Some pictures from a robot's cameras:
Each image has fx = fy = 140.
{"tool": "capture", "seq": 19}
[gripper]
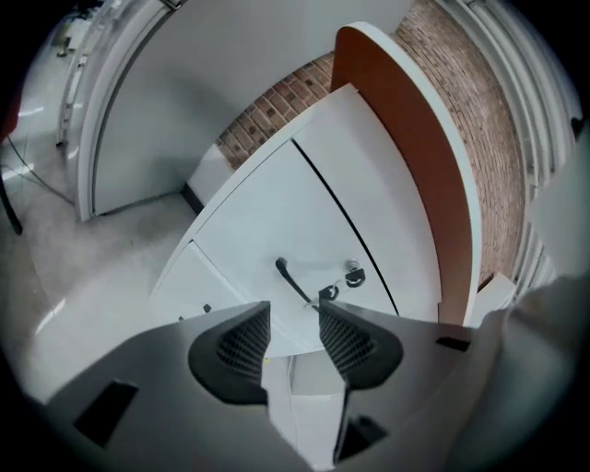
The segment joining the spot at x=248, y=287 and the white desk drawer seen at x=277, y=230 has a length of 10.1 centimetres.
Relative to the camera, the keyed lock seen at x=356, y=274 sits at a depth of 13.0 centimetres.
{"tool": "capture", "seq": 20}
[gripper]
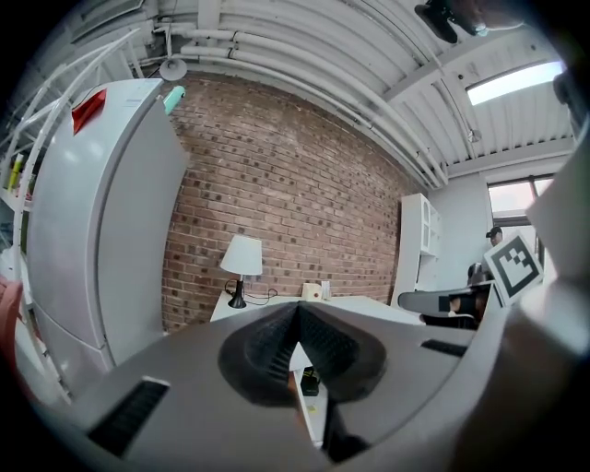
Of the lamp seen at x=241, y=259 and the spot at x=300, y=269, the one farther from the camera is the spot at x=300, y=269.
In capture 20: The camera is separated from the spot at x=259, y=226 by 87.7 centimetres.
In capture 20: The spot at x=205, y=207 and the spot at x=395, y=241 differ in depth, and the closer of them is the spot at x=205, y=207.
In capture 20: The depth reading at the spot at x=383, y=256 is 135.0 centimetres.
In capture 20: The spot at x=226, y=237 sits 79.8 centimetres from the camera.
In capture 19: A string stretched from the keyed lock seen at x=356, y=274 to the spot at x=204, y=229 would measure 19.2 centimetres.
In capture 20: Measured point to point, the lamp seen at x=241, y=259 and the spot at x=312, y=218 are 61.7 centimetres apart.
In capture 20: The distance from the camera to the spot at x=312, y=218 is 102.5 centimetres.
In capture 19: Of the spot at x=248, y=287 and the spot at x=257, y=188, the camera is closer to the spot at x=257, y=188.
